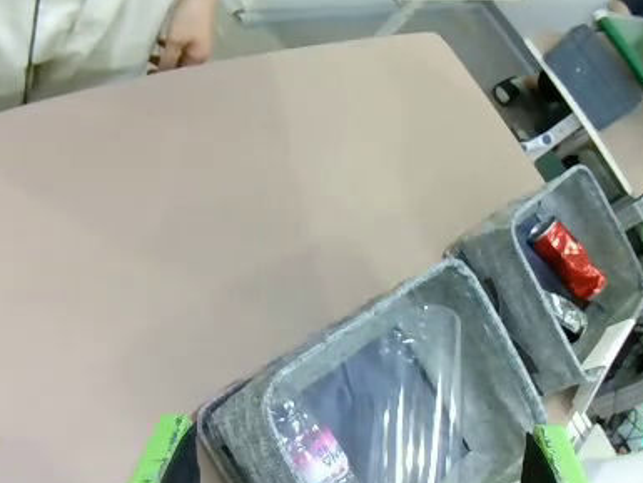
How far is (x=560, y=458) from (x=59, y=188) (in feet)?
1.576

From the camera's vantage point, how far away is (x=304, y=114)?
70.6cm

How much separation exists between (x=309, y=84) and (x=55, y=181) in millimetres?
354

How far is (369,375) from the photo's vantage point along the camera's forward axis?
57.6cm

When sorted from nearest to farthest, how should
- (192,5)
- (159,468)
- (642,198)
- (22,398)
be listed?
(159,468) → (22,398) → (192,5) → (642,198)

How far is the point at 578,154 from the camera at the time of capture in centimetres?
209.1

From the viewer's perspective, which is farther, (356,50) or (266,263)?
(356,50)

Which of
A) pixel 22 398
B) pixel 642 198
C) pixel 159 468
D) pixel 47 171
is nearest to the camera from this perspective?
pixel 159 468

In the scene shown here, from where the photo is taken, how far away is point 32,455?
15.22 inches

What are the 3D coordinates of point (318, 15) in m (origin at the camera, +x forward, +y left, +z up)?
(2.389, 0.014, 0.932)

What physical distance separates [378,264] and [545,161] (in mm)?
1588

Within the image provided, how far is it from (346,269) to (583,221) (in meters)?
0.434

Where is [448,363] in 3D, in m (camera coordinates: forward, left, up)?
(0.609, -0.132, -0.125)

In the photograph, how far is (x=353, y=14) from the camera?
252.8cm

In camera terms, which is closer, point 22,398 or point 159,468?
point 159,468

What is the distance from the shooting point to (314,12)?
2368 millimetres

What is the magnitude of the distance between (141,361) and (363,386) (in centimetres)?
21.4

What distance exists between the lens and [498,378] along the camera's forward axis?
0.583m

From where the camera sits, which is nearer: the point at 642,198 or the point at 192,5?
the point at 192,5

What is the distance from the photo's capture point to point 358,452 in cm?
52.9

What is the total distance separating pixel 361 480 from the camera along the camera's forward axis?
0.517m

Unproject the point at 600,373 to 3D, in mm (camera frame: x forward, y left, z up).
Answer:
(662, -335, -154)

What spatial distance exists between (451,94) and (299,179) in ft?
1.272
